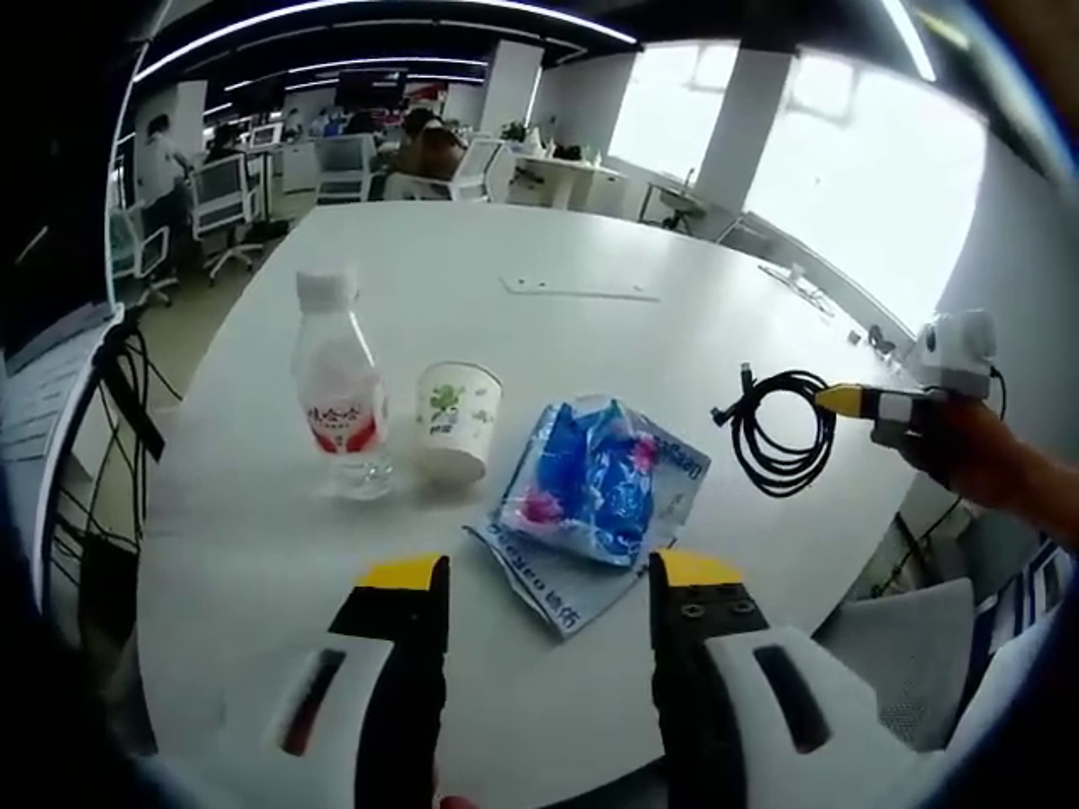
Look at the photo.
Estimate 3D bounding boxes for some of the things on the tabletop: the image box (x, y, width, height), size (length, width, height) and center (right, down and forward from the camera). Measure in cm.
- clear plastic bottle: [292, 271, 101, 230]; [5.0, 2.2, 16.9]; [-11.3, 0.9, 18.8] cm
- white paper cup: [416, 361, 86, 124]; [7.5, 6.3, 6.1]; [-6.5, 2.0, 26.9] cm

